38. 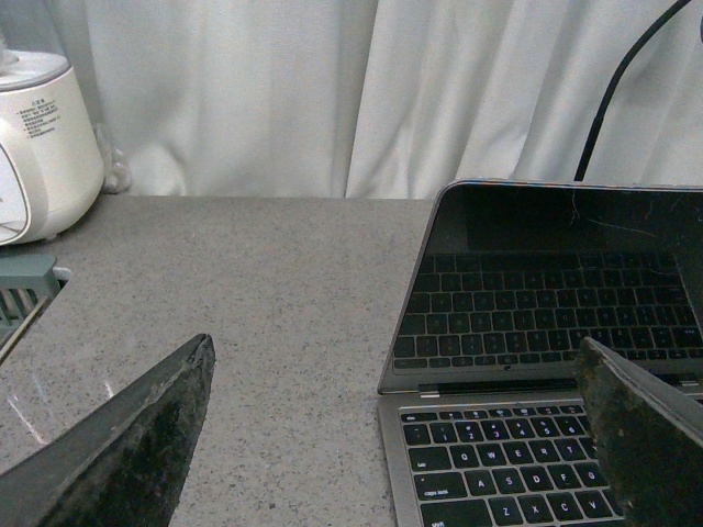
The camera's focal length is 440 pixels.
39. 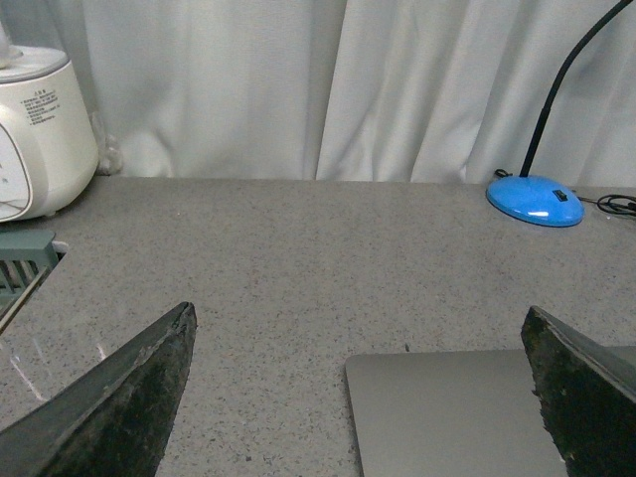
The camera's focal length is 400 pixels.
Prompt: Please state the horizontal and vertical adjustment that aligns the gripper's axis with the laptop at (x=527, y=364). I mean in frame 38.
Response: Move 4.8 inches to the right and 6.2 inches down.

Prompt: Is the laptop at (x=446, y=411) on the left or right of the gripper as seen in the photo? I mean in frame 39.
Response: The answer is right.

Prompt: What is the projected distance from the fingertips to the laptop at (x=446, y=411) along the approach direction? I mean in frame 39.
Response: 4.7 inches in the pointing direction.

